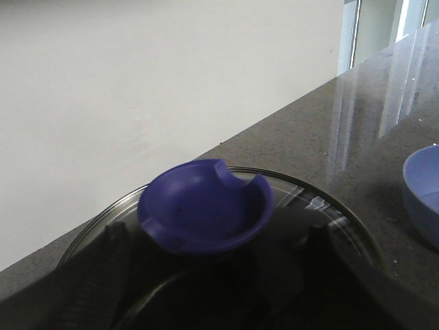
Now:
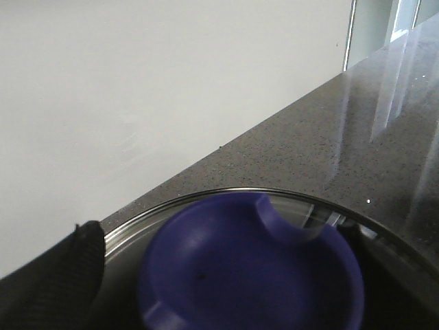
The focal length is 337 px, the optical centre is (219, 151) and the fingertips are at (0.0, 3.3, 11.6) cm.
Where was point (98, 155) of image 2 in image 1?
[111, 147]
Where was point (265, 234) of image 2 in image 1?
[220, 184]
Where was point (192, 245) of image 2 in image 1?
[173, 190]
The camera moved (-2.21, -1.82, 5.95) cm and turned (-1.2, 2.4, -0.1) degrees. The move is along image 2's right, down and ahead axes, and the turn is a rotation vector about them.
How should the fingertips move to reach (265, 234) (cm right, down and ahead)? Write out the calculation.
Same point in image 1: (220, 184)
Lens distortion: small
With the camera's turn undone = (220, 184) rotated by (1.2, -2.4, 0.1) degrees = (206, 177)
Parallax in x = 206 − 265 = -59 px
Pixels from centre = 206 − 219 = -13 px
Depth = (focal length × move right − pixels from centre × move ahead) / parallax = (337 × (-2.21) − (-13) × 5.95) / (-59) = (-744.77 − (-77.35)) / (-59) = -667.42 / (-59) = 11.3 cm
Right of the camera = (x − centre x) × depth / focal length = (265 − 219) × 11.3 / 337 = 1.5 cm
Down from the camera = (y − centre y) × depth / focal length = (234 − 151) × 11.3 / 337 = 2.8 cm
Offset = (right, down, depth) − fingertips = (1.5, 2.8, 11.3) − (0.0, 3.3, 11.6) = (1.5, -0.5, -0.3) cm
Would the fingertips close on that exact spot? yes
